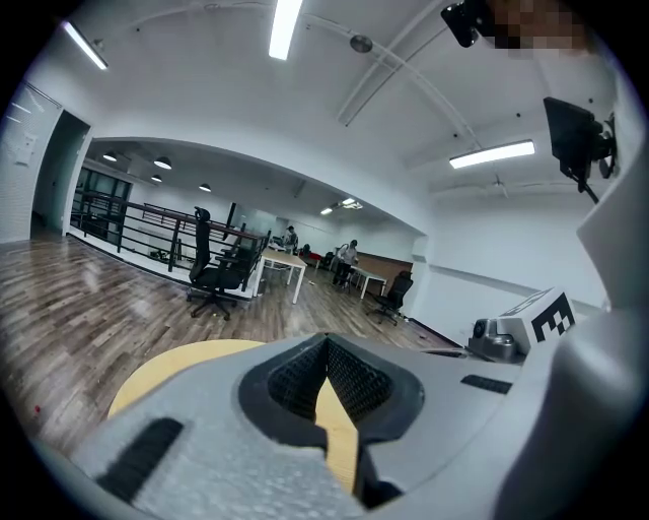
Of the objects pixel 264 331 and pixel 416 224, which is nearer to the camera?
pixel 264 331

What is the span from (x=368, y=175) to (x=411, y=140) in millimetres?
1077

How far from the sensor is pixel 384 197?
2.836 meters

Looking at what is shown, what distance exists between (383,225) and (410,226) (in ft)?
5.865

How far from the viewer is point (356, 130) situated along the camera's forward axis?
2428 millimetres

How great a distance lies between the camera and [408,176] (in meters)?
2.987

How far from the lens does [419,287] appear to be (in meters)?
3.367

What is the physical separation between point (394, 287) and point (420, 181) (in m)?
2.625

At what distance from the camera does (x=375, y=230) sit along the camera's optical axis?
5395mm

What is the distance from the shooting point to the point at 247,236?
84.45 inches

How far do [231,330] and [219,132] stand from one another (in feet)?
9.355

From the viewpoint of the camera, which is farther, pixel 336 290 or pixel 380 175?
pixel 336 290

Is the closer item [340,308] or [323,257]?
[340,308]

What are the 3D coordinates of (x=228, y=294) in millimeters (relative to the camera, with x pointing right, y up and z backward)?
(-1413, -531, -2009)

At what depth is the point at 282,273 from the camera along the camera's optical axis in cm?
464.6

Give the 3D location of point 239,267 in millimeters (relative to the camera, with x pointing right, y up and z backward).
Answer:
(-1340, -153, -2235)

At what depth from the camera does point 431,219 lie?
11.113ft
